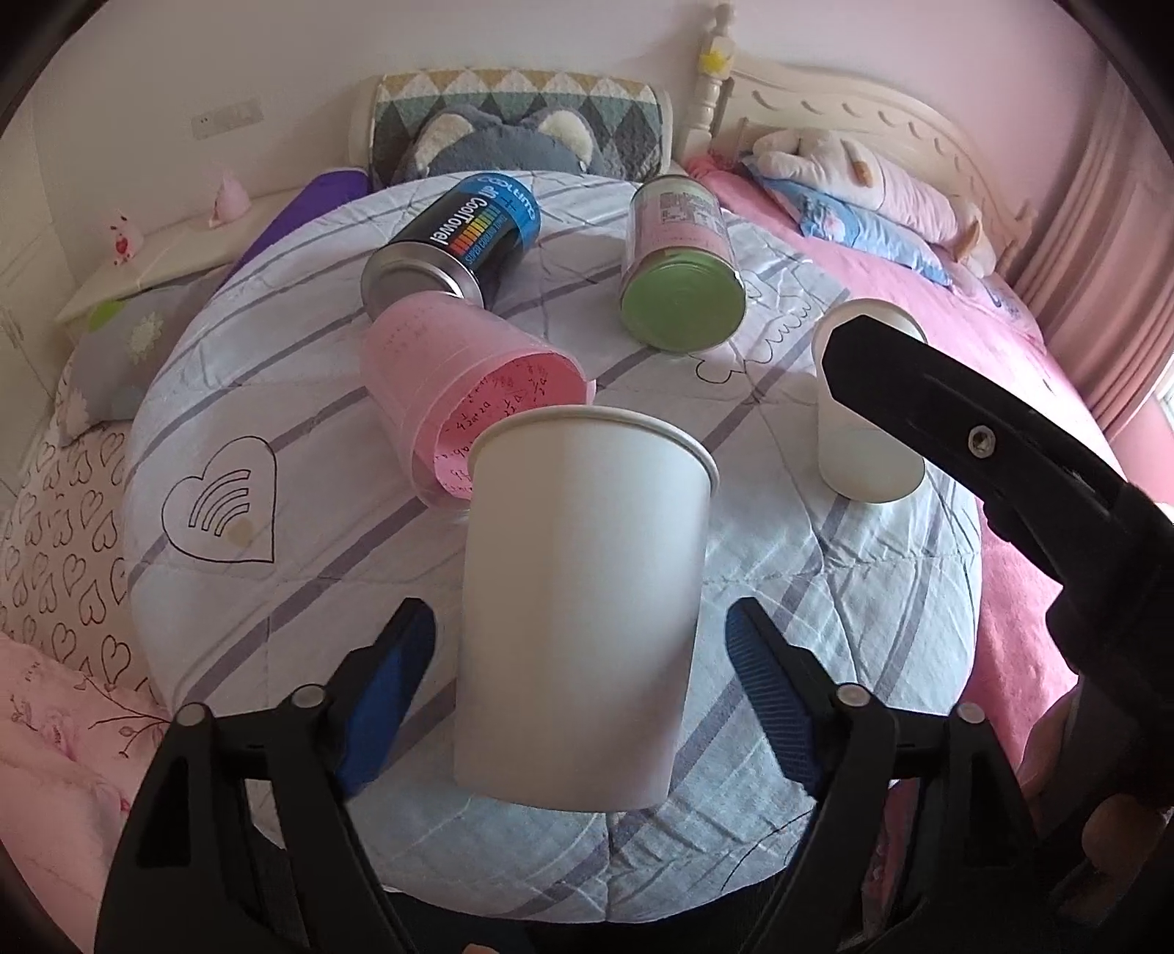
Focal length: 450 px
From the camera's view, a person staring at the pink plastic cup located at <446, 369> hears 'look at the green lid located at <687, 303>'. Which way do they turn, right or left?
right
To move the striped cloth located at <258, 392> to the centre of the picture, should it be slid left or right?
right
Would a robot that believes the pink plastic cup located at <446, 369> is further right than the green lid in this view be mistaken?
yes
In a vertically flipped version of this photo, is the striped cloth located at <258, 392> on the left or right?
left
